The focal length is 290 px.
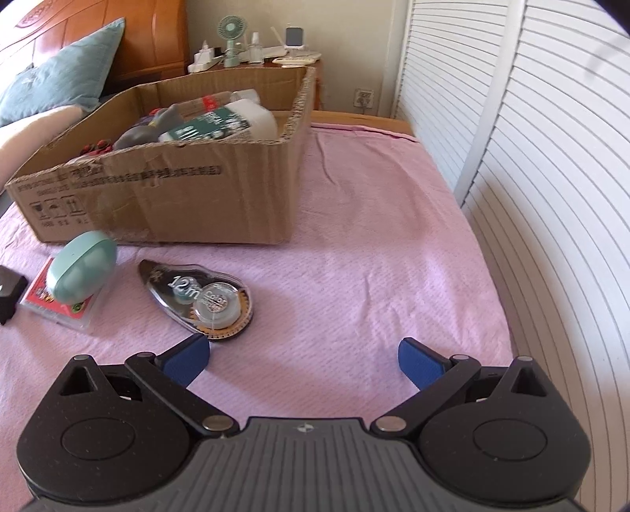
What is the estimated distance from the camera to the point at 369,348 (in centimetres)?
15.1

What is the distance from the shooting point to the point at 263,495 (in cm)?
3.7

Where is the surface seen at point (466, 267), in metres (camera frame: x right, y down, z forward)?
(0.112, -0.002, 0.185)

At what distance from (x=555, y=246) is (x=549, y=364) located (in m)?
0.153

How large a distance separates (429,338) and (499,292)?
1.171 ft

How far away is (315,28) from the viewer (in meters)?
0.866

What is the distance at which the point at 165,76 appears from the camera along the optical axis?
81.9 cm

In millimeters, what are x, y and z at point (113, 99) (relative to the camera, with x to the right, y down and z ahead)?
(-244, -214, 261)

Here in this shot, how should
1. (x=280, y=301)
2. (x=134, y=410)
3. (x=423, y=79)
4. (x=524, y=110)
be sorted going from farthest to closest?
(x=423, y=79) → (x=524, y=110) → (x=280, y=301) → (x=134, y=410)

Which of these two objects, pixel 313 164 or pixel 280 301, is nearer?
pixel 280 301

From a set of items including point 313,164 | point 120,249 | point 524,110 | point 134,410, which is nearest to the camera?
point 134,410

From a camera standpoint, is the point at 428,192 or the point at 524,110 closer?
the point at 428,192

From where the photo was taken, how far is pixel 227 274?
167 mm

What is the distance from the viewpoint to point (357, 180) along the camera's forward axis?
255 millimetres

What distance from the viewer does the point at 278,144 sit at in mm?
135

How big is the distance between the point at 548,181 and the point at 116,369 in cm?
46.2

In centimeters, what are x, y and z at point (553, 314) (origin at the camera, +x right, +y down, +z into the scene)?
(31.8, 5.7, 27.6)

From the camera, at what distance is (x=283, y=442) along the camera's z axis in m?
0.051

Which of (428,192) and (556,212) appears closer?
(428,192)

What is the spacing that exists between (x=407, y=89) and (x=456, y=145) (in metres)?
0.506

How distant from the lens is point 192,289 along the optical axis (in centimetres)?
15.6

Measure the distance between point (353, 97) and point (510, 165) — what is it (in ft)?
3.130

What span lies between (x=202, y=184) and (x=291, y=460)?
0.146 m
